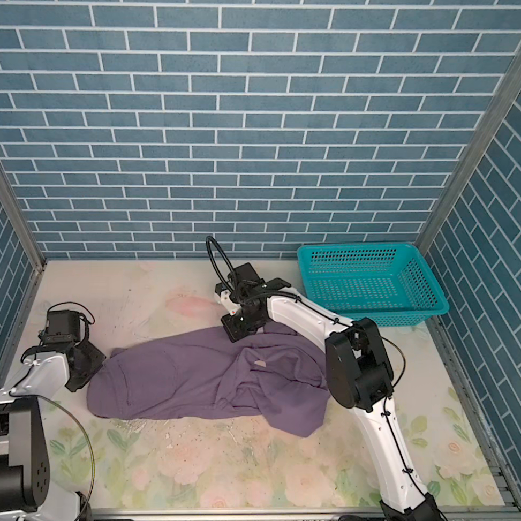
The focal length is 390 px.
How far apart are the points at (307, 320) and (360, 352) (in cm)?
10.4
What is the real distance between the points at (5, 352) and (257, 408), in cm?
69.9
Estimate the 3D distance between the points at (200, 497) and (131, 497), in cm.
14.2
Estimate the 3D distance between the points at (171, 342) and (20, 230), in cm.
56.6
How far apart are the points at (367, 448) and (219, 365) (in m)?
0.397
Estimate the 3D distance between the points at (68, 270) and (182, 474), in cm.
72.1
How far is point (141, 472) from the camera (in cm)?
83.8
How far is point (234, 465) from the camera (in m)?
0.847
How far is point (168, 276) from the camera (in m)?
1.200
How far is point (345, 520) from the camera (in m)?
0.771
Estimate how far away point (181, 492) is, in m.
0.811
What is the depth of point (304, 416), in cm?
87.8
